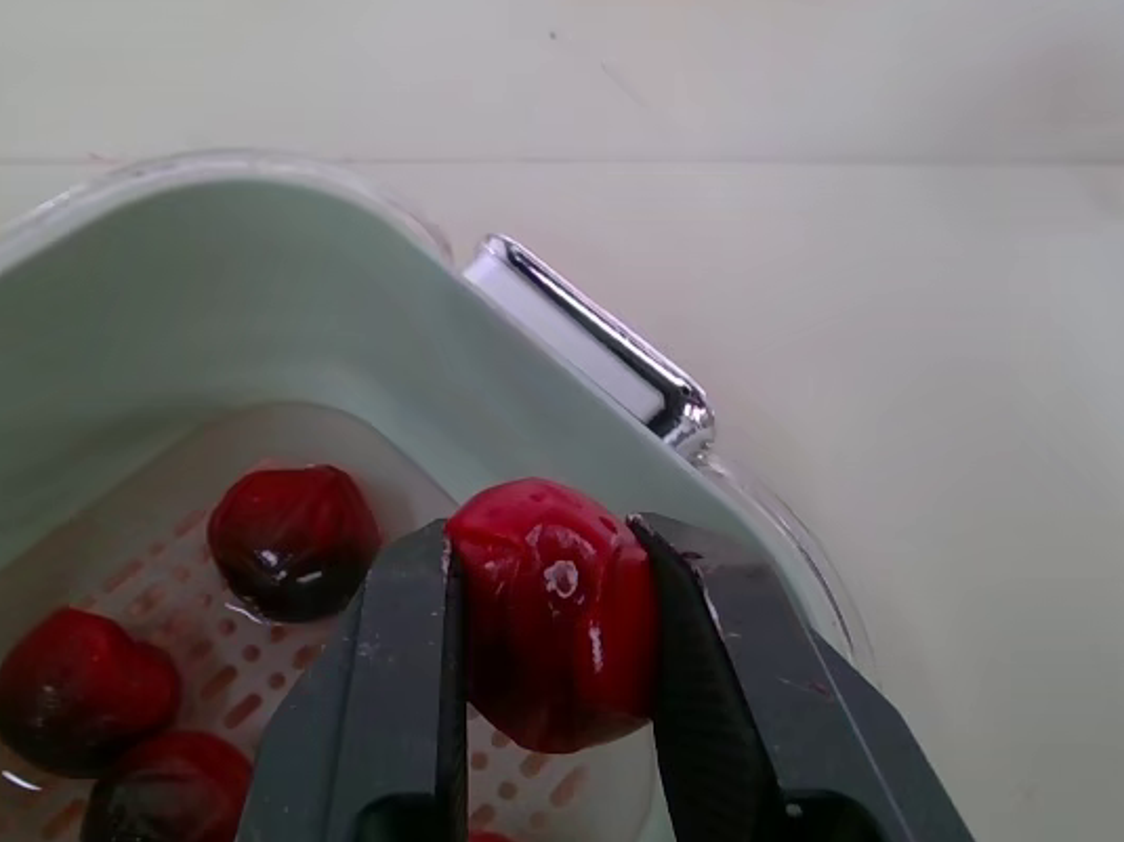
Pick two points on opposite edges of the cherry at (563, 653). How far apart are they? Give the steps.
Real size ≈ 2.8 cm
Edges: (540, 479), (577, 750)
Apparent size = √((577 - 540)² + (750 - 479)²) = 274 px
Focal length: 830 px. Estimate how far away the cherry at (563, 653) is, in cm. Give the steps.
Distance = focal length · real size / apparent size = 830 · 2.8 / 274 = 8.5 cm
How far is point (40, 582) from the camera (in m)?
0.168
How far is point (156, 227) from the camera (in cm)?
13.6
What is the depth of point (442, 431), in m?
0.173
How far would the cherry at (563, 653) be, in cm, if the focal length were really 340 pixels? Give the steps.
Distance = focal length · real size / apparent size = 340 · 2.8 / 274 = 3.5 cm
